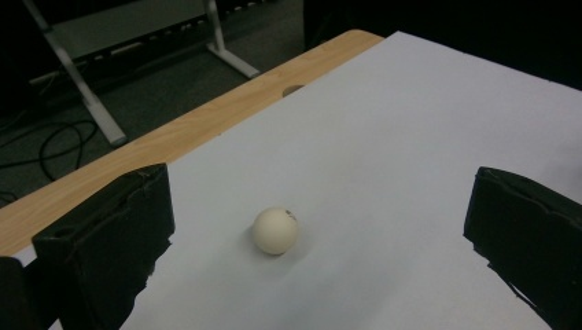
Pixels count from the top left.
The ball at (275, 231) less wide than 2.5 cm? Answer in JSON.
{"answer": false}

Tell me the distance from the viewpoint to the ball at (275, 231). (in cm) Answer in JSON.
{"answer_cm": 24.1}

